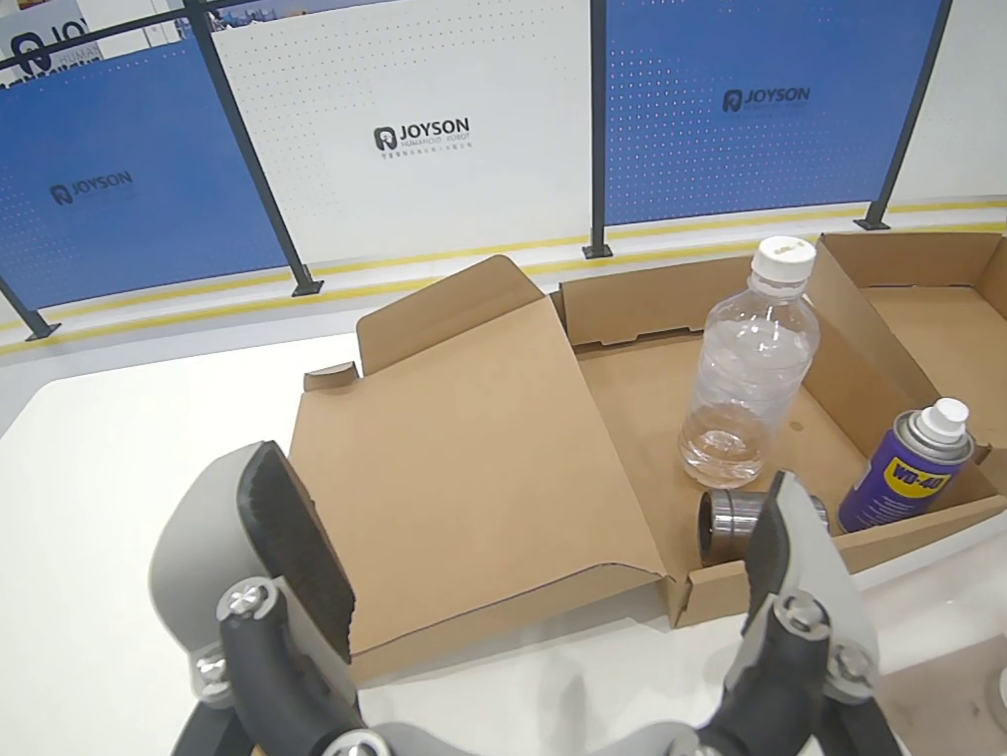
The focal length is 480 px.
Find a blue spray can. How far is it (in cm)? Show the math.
Pixel: (926, 444)
Endpoints: (879, 445), (936, 495)
Apparent size = √((936 − 879)² + (495 − 445)²) = 76 px
Physical size ≈ 4.2 cm
Distance = focal length × physical size / apparent size = 480 × 4.2 / 76 = 26.5 cm
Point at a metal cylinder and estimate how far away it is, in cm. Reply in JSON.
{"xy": [727, 514], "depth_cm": 29.7}
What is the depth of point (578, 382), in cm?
36.8
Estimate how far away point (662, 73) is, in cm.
183.8
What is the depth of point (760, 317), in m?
0.271
